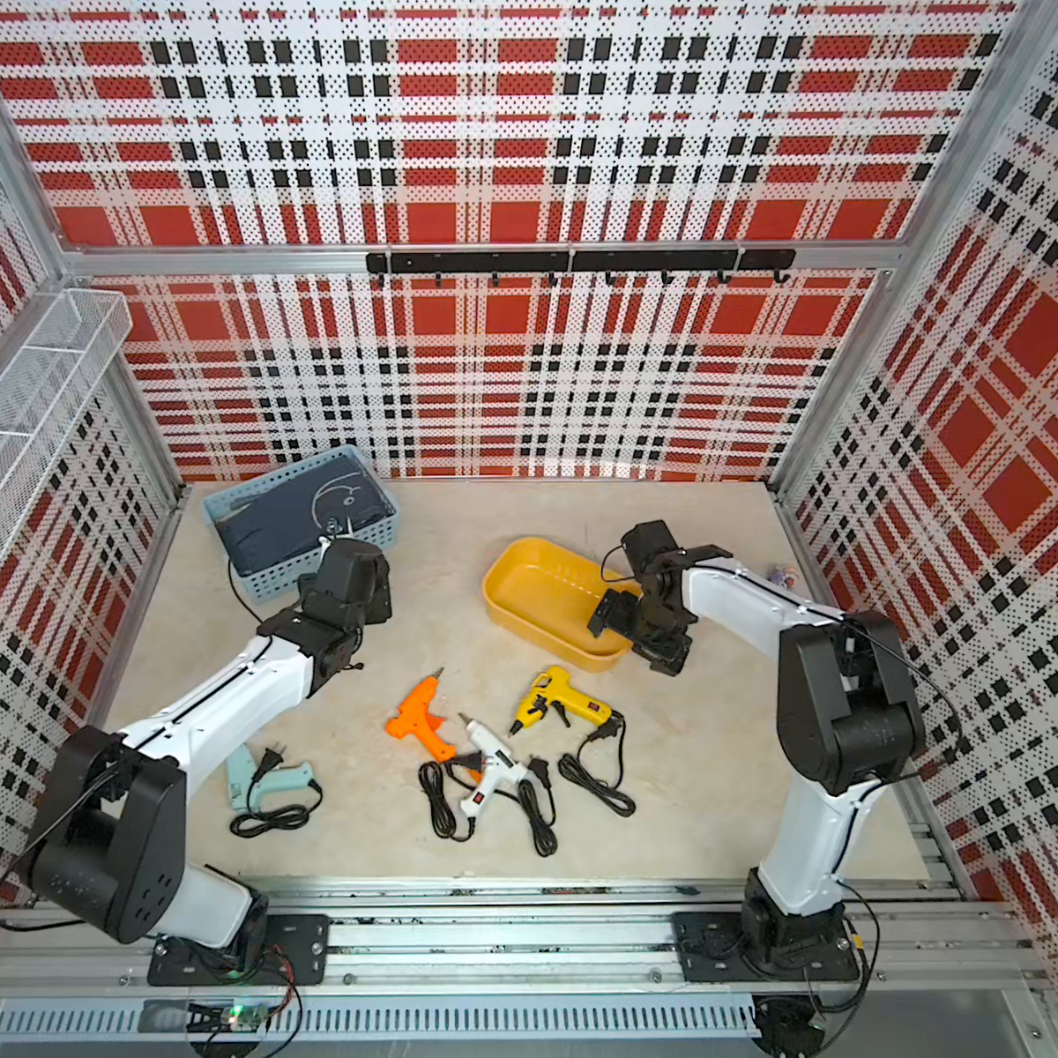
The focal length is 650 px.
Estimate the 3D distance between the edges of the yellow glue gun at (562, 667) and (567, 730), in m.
0.092
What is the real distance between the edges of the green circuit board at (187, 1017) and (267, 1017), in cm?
11.2
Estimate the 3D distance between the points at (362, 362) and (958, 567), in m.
0.916
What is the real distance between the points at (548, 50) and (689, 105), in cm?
18.6
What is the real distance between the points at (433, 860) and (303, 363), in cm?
79.0
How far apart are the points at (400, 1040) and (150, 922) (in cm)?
39.5
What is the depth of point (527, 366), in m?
1.097
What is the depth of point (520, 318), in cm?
101.5
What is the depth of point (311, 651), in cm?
60.9
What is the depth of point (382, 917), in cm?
78.4
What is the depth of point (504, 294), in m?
0.986
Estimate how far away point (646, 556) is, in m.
0.806
